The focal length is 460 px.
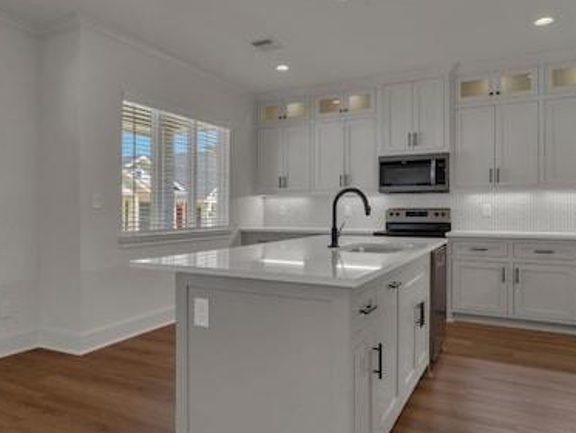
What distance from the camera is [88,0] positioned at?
334cm

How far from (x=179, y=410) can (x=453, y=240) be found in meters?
3.74

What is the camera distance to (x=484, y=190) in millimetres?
5251

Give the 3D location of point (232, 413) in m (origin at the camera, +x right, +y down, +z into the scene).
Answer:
(-0.24, 0.83, 1.95)

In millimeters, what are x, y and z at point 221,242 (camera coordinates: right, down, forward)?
(-833, 314, 5653)

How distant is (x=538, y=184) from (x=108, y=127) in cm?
424

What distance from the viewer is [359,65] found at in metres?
5.16

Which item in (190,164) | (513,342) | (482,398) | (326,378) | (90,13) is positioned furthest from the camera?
(190,164)

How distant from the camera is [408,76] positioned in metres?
5.40

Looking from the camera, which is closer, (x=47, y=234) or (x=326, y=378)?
(x=326, y=378)

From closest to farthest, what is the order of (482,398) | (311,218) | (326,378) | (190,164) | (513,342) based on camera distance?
(326,378), (482,398), (513,342), (190,164), (311,218)

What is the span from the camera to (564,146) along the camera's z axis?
16.0 feet

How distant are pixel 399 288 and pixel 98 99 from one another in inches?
114

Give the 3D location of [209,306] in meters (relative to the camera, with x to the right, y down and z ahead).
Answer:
(-0.35, 0.39, 2.00)

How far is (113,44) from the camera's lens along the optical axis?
3932 mm

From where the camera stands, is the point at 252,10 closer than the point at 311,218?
Yes

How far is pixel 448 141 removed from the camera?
5234mm

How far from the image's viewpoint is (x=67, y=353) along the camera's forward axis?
3.66 meters

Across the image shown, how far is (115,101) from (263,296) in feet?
9.41

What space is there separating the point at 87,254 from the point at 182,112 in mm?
1877

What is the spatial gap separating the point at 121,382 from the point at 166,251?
5.67 feet

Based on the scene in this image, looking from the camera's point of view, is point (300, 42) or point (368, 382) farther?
point (300, 42)

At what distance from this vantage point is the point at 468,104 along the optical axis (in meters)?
5.22
